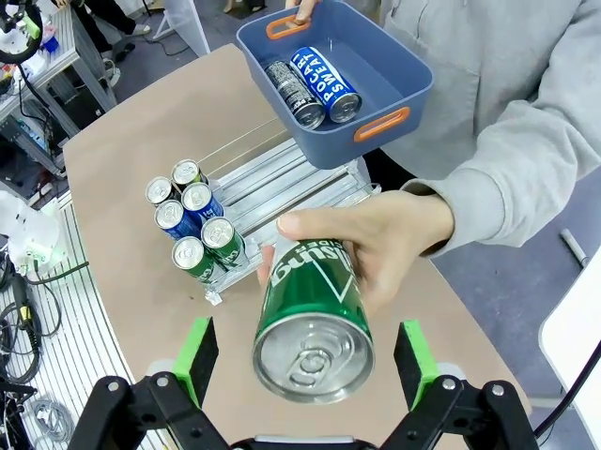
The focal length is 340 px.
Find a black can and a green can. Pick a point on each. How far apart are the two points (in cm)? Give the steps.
Black can: pixel (307, 110), depth ≈ 41.7 cm
Green can: pixel (189, 255), depth ≈ 48.8 cm
Gap in the image plane ≈ 26.1 cm
Depth gap = 48.8 − 41.7 = 7.1 cm
Total distance = √(gap in the image plane² + depth gap²) = √(26.1² + 7.1²) = 27.0 cm
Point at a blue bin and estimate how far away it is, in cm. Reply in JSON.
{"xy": [391, 79], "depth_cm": 45.6}
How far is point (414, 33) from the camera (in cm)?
44.3
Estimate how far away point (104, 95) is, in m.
1.61
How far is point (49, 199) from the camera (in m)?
1.75
